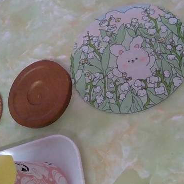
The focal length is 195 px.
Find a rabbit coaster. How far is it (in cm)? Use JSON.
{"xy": [130, 58], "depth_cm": 28.4}
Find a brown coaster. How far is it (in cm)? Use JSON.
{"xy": [40, 94], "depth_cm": 30.3}
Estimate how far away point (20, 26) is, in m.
0.385
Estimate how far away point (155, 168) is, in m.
0.224
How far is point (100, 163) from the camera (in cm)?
24.5
